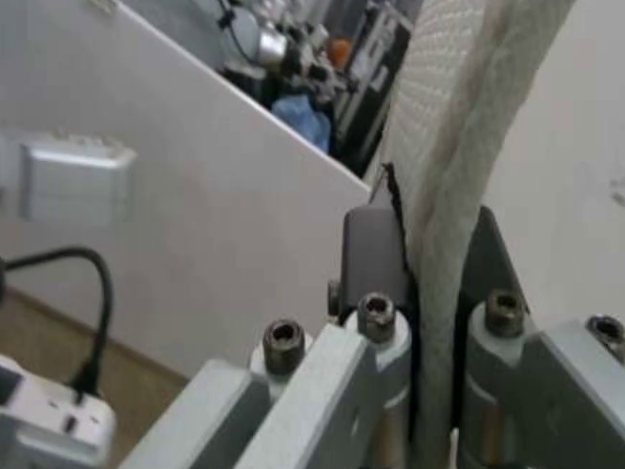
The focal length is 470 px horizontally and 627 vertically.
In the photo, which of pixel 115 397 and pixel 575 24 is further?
pixel 575 24

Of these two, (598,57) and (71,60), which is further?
(598,57)

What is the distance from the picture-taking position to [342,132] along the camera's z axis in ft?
9.20

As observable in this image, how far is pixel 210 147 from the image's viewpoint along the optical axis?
77.8cm

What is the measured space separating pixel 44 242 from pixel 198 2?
0.54 meters

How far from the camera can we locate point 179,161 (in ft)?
2.56

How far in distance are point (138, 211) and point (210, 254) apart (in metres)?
0.13

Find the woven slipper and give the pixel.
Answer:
(492, 48)

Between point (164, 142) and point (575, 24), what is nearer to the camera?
point (164, 142)

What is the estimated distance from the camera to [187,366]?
2.926 ft

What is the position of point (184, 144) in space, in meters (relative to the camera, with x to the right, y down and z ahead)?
(-0.202, -0.110, 0.774)

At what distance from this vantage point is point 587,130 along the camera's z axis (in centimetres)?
96.9

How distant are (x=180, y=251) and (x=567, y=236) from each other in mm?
764

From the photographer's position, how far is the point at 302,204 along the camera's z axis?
81.7 centimetres

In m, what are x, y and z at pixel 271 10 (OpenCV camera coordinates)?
(-0.107, -0.453, 1.250)

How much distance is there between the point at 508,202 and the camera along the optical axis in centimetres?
113.4

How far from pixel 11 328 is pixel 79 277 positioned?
0.11 m

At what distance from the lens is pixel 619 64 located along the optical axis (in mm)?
944
